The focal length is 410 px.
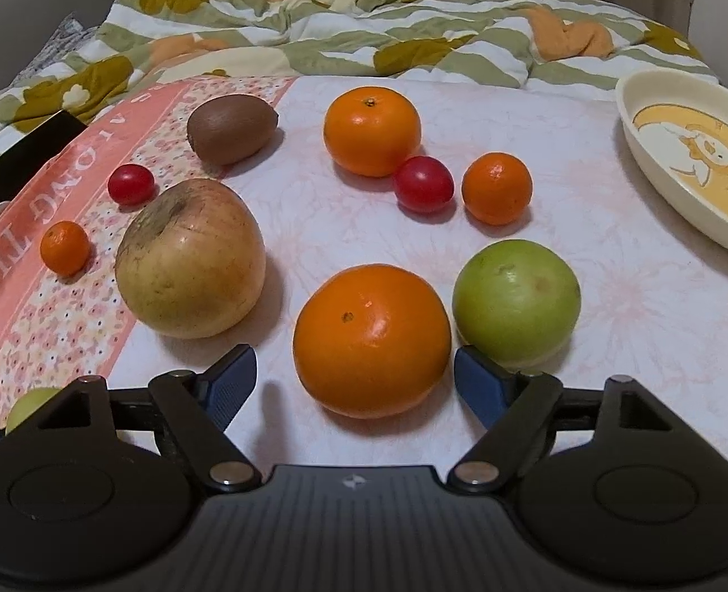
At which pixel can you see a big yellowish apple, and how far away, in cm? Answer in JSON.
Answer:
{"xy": [190, 259], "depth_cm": 15.1}

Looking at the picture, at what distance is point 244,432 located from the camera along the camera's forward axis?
0.548 feet

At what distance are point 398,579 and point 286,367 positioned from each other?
147mm

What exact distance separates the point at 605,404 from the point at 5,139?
1.081 m

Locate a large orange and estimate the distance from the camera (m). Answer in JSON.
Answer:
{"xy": [372, 340], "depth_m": 0.137}

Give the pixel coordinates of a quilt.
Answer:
(347, 15)

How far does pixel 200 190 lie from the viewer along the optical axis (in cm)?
16.4

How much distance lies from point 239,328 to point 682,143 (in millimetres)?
326

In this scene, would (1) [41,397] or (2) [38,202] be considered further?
(2) [38,202]

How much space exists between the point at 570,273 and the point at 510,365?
42mm

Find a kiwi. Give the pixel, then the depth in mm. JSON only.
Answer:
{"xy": [232, 128], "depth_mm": 243}

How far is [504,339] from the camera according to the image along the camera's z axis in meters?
0.147

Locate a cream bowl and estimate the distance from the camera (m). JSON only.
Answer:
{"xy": [638, 155], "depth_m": 0.204}

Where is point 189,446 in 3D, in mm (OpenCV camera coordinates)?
(-31, 28, 67)

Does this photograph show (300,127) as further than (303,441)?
Yes

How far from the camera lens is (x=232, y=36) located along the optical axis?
2.551 feet

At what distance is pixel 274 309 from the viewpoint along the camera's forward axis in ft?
0.657

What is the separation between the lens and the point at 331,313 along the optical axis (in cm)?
14.3

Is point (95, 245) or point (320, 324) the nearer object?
point (320, 324)

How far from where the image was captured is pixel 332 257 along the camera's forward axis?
21.4 cm

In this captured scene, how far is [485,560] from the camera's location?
4.2cm

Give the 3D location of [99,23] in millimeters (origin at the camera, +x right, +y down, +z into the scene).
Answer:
(-1009, -1004, 1092)
